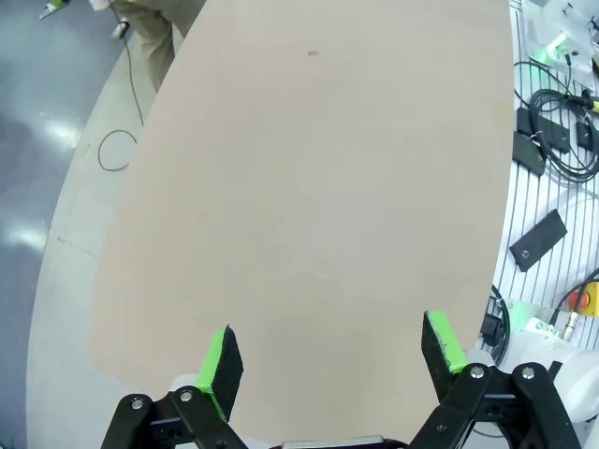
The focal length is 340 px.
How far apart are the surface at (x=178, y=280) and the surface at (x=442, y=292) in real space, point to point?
15.0 inches
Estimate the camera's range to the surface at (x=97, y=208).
57.8 inches
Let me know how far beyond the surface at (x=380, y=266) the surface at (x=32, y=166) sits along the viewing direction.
44.1 inches
